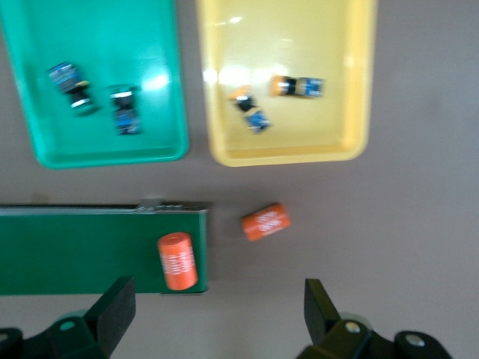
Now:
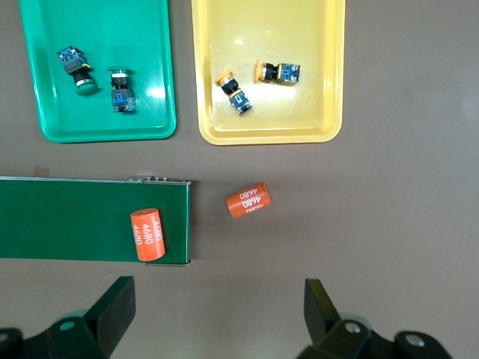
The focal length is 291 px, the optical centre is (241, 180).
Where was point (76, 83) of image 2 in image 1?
[75, 103]
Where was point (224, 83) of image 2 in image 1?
[238, 100]
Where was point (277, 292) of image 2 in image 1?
[294, 310]
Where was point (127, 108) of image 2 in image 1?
[132, 129]
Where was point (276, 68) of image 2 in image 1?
[294, 81]
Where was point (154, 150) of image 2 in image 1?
[163, 172]
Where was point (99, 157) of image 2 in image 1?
[103, 181]
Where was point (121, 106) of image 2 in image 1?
[126, 128]
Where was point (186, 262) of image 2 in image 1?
[204, 290]
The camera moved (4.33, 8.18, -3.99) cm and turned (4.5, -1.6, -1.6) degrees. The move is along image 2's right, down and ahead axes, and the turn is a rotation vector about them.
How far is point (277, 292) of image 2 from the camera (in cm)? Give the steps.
Match in image 1: (294, 310)
Lens distortion: small
Corrected for the turn = (294, 310) rotated by (-4.5, 1.6, 1.6) degrees = (301, 341)
Parallax in y = 341 − 292 = 49 px
Pixels from centre = 341 − 180 = 161 px
Depth = (focal length × move down − pixels from centre × move ahead) / parallax = (291 × 8.18 − 161 × (-3.99)) / 49 = (2380.38 − (-642.39)) / 49 = 3022.77 / 49 = 61.7 cm
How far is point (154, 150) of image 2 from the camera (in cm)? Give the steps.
Match in image 1: (163, 172)
Lens distortion: small
Corrected for the turn = (163, 172) rotated by (-4.5, 1.6, 1.6) degrees = (172, 193)
Parallax in y = 193 − 150 = 43 px
Pixels from centre = 193 − 180 = 13 px
Depth = (focal length × move down − pixels from centre × move ahead) / parallax = (291 × 8.18 − 13 × (-3.99)) / 43 = (2380.38 − (-51.87)) / 43 = 2432.25 / 43 = 56.6 cm
